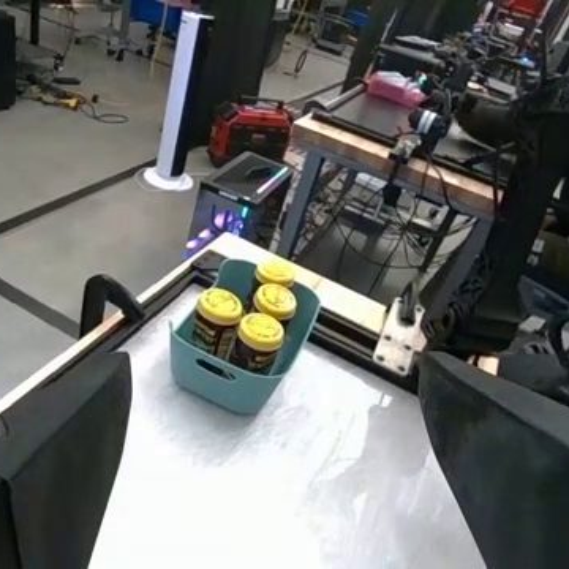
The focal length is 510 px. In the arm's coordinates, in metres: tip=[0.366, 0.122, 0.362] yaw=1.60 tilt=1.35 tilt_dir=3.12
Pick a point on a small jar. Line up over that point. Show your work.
Small jar: at (218, 305)
Going straight down, the gripper lands: below the picture
Gap right in the picture ≈ 0.024 m
Gap up in the picture ≈ 0.377 m
Picture right, in the arm's axes = (cos(yaw), sin(yaw)) = (cos(1.60), sin(1.60)) = (-0.029, 1.000)
Picture up, in the arm's axes = (-sin(yaw), cos(yaw)) = (-1.000, -0.029)
Move = gap right × picture right + gap up × picture up = 0.024 × (-0.029, 1.000) + 0.377 × (-1.000, -0.029) = (-0.378, 0.013) m
Goal = tip + move = (0.366, 0.122) + (-0.378, 0.013) = (-0.012, 0.135) m
Distance to move = √((-0.378)² + 0.013²) = 0.378 m
Lined up to begin with (within 0.02 m)? 0.378 ≥ 0.02, so no
